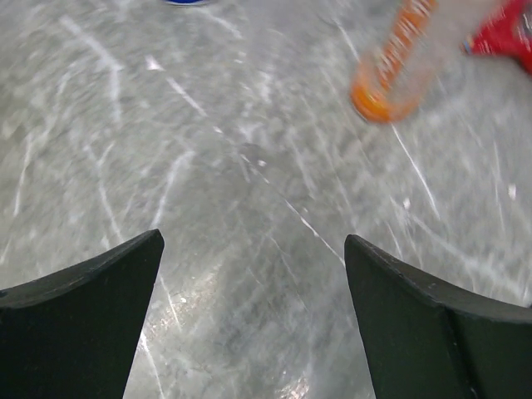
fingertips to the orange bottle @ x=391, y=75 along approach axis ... 6.6 inches.
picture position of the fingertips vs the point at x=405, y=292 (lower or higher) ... Higher.
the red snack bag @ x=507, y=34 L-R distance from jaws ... 10.2 inches to the right.
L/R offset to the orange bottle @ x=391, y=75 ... 4.2 inches to the right.
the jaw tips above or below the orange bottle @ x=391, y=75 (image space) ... Below.
